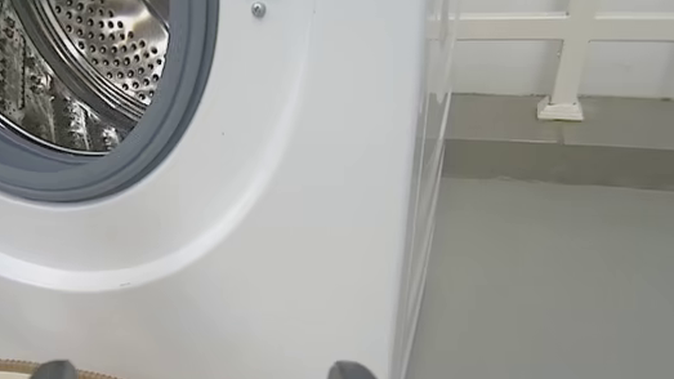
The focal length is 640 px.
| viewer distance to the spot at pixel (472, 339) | 31.7 in. |
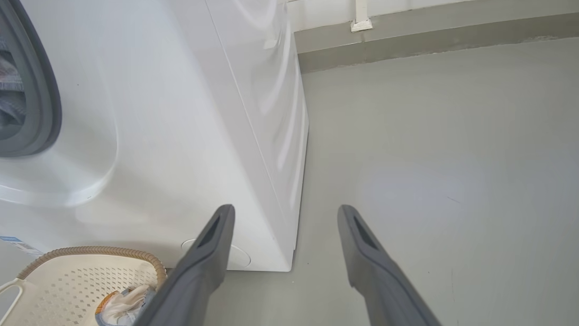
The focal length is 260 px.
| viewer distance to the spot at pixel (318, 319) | 14.6 in. |
